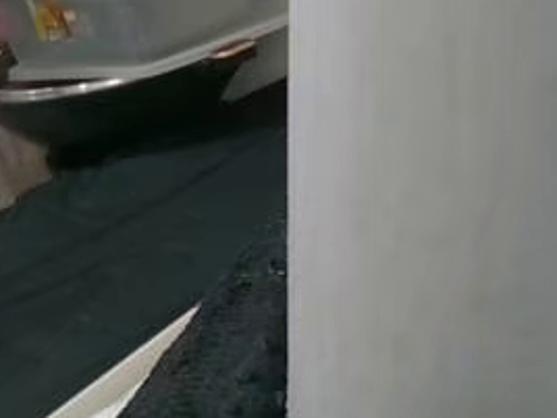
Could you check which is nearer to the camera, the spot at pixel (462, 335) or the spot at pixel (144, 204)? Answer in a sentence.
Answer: In this photo, of the spot at pixel (462, 335) and the spot at pixel (144, 204), the one closer to the camera is the spot at pixel (462, 335).
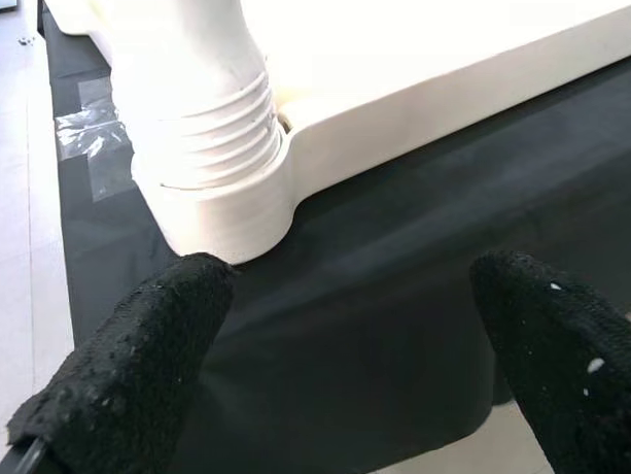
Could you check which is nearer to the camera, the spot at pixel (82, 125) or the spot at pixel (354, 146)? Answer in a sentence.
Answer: In this photo, of the spot at pixel (82, 125) and the spot at pixel (354, 146), the one closer to the camera is the spot at pixel (354, 146).
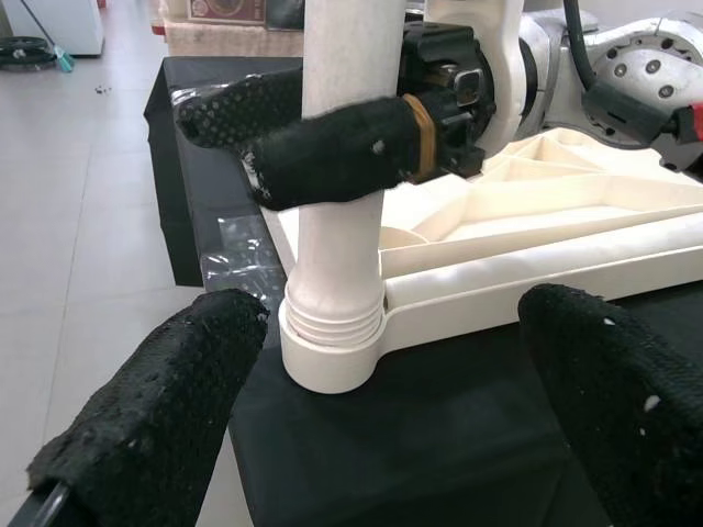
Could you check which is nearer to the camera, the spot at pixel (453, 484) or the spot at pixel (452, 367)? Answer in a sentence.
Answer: In this photo, of the spot at pixel (453, 484) and the spot at pixel (452, 367), the one closer to the camera is the spot at pixel (453, 484).
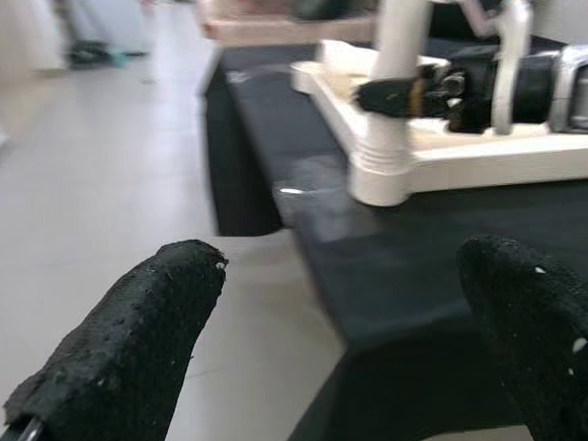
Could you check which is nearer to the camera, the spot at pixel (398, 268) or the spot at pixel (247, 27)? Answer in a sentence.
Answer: In this photo, of the spot at pixel (398, 268) and the spot at pixel (247, 27), the one closer to the camera is the spot at pixel (398, 268).
